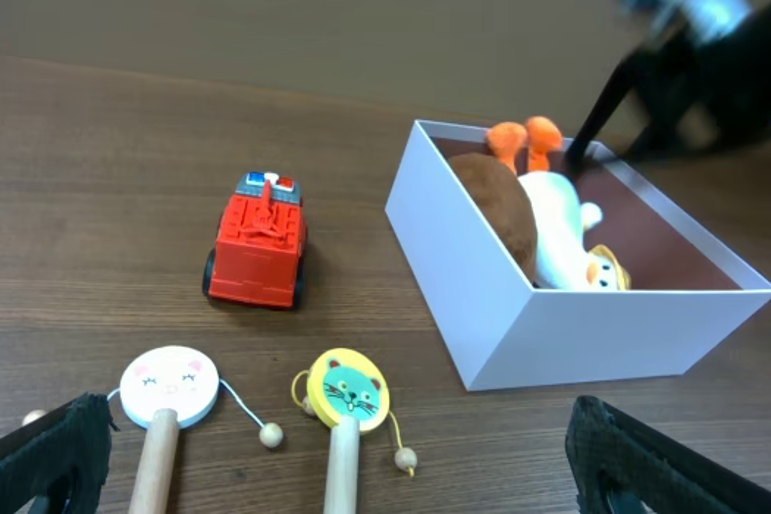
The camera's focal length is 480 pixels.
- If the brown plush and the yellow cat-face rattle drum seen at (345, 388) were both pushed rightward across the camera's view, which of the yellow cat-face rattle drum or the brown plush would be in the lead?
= the brown plush
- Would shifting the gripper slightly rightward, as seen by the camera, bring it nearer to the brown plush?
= yes
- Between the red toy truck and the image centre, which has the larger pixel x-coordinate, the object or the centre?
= the centre
